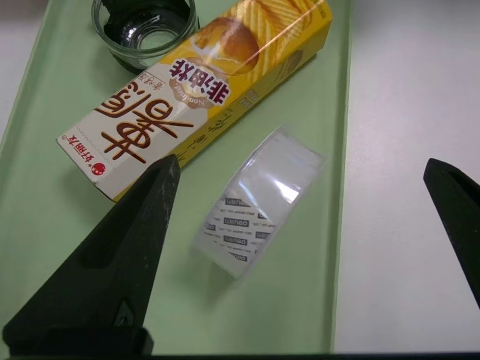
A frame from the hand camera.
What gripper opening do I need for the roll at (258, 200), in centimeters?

Roughly 3.5 cm.

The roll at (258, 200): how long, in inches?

Roughly 3.3 in.

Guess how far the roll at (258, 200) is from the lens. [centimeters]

Roughly 17.0 cm.

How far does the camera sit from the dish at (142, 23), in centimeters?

Roughly 28.3 cm.

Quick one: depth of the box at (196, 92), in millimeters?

Roughly 223 mm.

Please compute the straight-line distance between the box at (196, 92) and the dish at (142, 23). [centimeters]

Roughly 11.5 cm.

